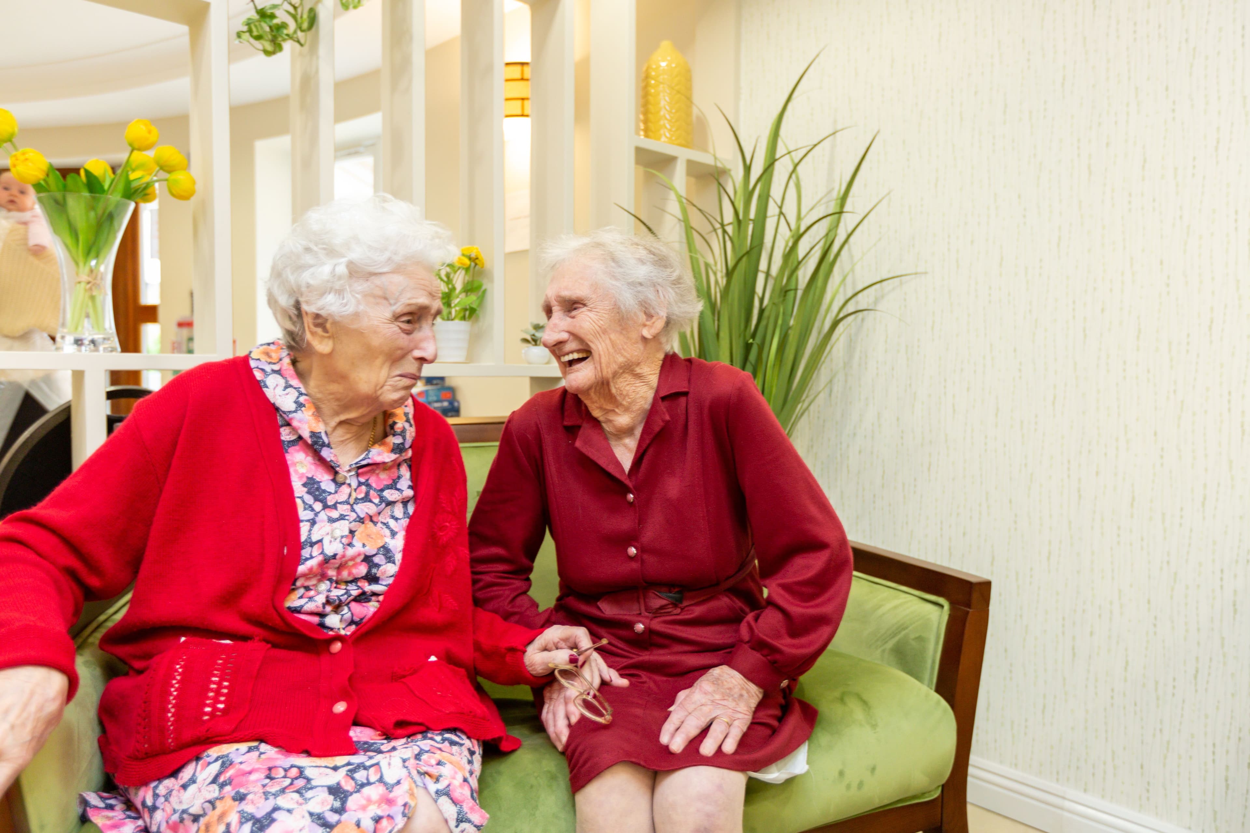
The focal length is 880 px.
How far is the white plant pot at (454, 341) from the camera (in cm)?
224.4
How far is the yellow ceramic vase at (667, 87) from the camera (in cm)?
270.7
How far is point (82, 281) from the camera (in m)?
1.652
